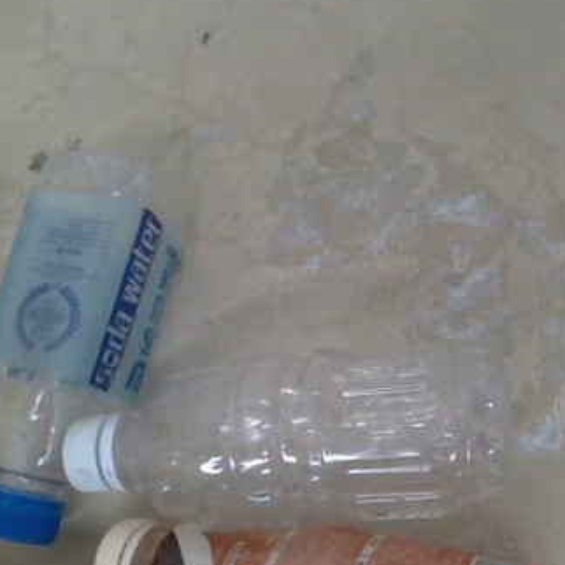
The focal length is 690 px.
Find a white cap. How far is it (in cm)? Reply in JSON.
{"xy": [88, 441], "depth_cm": 25.9}
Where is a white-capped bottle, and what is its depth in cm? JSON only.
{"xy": [327, 436], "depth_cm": 22.3}
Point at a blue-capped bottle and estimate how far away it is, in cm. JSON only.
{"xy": [93, 262], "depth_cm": 27.2}
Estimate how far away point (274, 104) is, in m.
0.335
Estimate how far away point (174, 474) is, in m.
0.241
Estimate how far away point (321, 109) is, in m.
0.328
